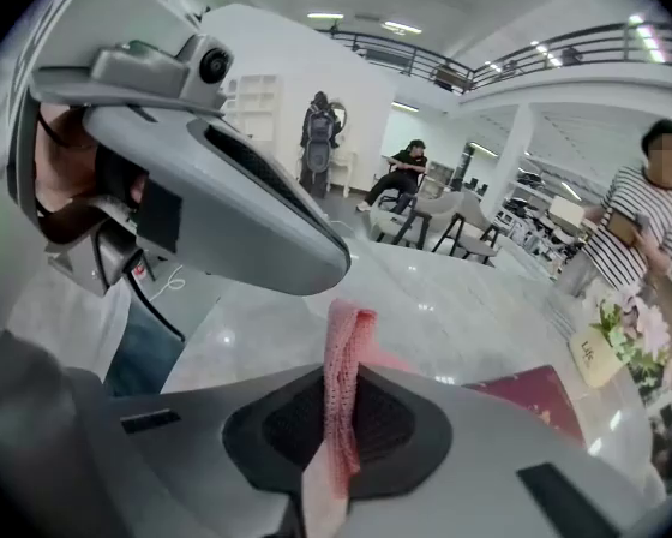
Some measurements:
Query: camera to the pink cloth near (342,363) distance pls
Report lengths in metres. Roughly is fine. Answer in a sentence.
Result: I'd say 0.1 metres.
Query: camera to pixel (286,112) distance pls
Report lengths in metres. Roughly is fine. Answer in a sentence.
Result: I'd say 2.5 metres.
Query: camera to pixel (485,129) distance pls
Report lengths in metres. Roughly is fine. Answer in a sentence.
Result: I'd say 2.9 metres.
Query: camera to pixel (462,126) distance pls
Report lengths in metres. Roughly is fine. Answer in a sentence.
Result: I'd say 3.1 metres.
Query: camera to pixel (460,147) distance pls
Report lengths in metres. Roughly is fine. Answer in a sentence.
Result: I'd say 3.4 metres.
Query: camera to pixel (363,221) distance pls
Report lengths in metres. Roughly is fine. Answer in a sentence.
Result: I'd say 2.3 metres.
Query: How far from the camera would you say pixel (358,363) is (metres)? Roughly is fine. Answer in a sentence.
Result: That's 0.1 metres.
